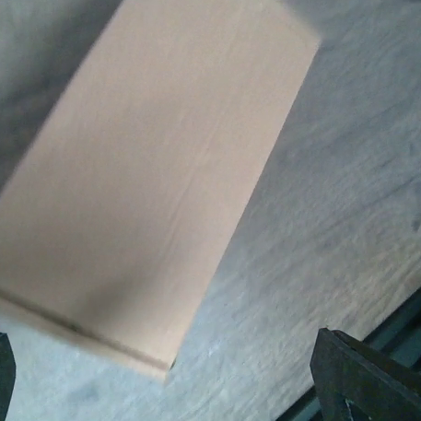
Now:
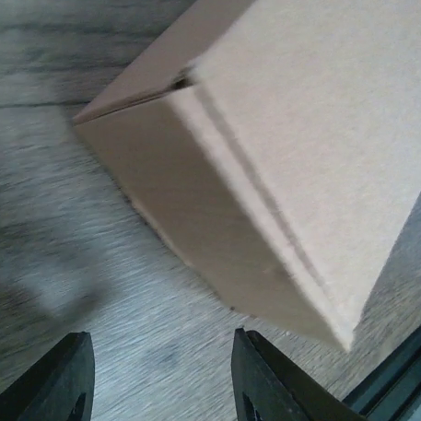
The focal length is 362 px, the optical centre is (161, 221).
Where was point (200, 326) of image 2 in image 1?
[113, 367]
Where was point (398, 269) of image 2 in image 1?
[345, 263]
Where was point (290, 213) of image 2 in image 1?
[65, 314]
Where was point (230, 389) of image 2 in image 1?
[159, 407]
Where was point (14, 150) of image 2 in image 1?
out of view
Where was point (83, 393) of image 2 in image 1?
on the gripper
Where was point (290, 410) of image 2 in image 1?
on the gripper
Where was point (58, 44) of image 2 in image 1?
out of view
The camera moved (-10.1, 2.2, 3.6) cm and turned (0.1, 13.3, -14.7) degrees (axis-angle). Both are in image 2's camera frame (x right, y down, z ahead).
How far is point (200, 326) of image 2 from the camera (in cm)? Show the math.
In image 1: (113, 367)
Lens distortion: small
Corrected for the turn = (113, 367) rotated by (-0.1, -13.3, 14.7) degrees = (-16, 349)
Parallax in x = -16 - 200 = -216 px
Pixels from centre = -16 - 161 = -177 px
Depth = (focal length × move right - pixels from centre × move ahead) / parallax = (362 × (-10.1) - (-177) × 3.6) / (-216) = (-3656.2 - (-637.2)) / (-216) = -3019 / (-216) = 14.0 cm
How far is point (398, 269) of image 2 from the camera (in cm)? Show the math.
In image 1: (345, 263)
Lens distortion: small
Corrected for the turn = (345, 263) rotated by (-0.1, -13.3, 14.7) degrees = (235, 292)
Parallax in x = 235 - 398 = -163 px
Pixels from centre = 235 - 161 = 74 px
Depth = (focal length × move right - pixels from centre × move ahead) / parallax = (362 × (-10.1) - 74 × 3.6) / (-163) = (-3656.2 - 266.4) / (-163) = -3922.6 / (-163) = 24.1 cm
